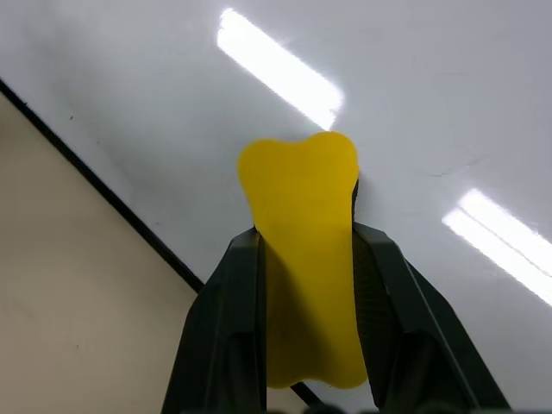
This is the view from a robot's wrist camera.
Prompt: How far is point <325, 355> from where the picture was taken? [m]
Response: 0.087 m.

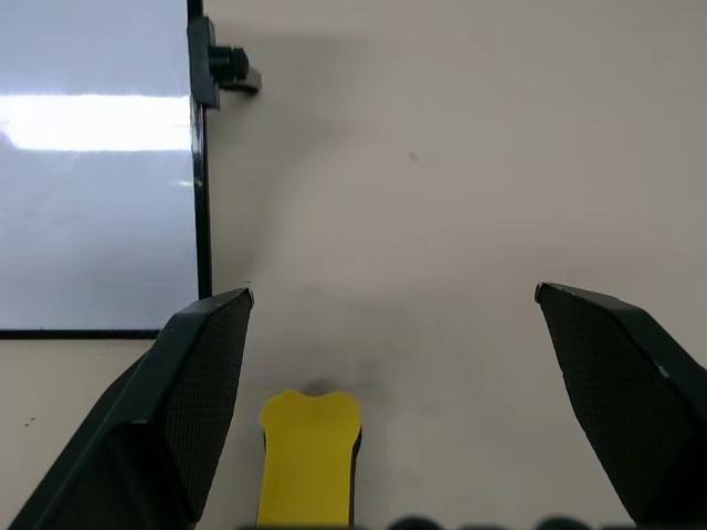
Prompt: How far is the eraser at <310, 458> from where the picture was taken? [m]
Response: 0.146 m.

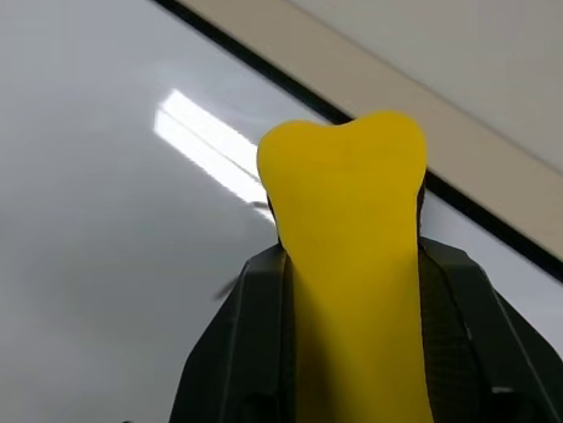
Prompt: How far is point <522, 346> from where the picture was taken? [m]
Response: 0.064 m.

